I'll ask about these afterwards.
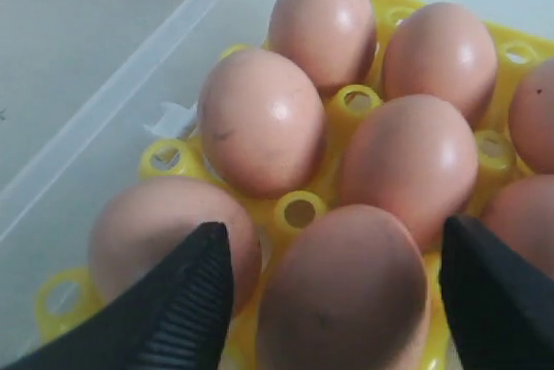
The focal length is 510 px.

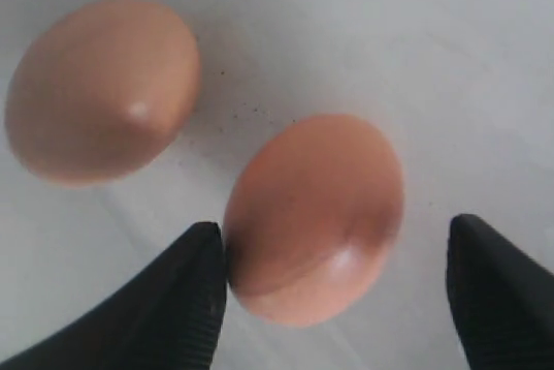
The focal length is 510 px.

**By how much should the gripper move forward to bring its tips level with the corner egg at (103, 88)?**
~0.022 metres

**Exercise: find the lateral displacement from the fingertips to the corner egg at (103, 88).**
left by 0.058 metres

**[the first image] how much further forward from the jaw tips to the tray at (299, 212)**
~0.031 metres

